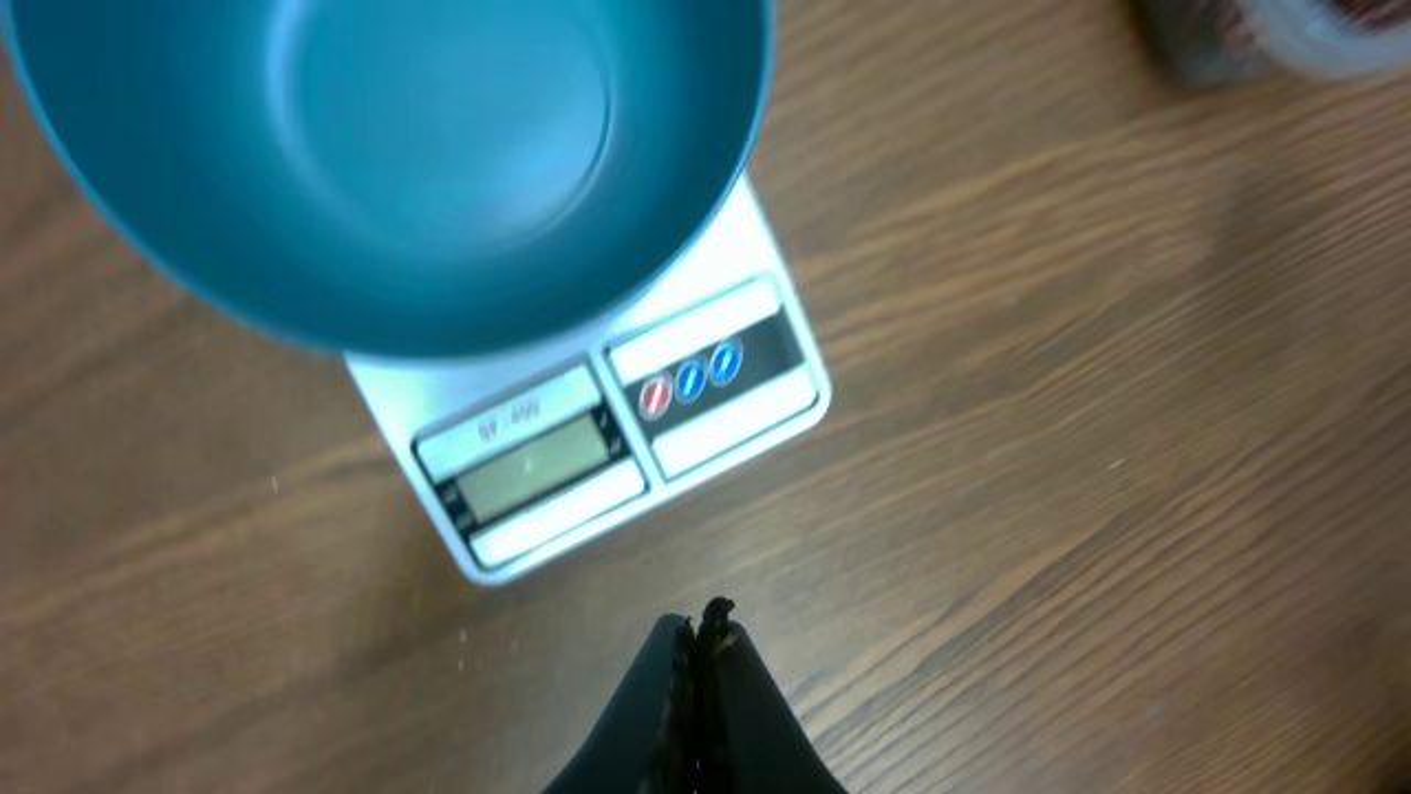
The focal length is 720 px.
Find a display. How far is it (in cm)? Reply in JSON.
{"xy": [565, 453], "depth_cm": 25.5}
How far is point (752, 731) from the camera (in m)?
0.063
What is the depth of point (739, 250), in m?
0.258
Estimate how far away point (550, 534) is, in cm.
25.9
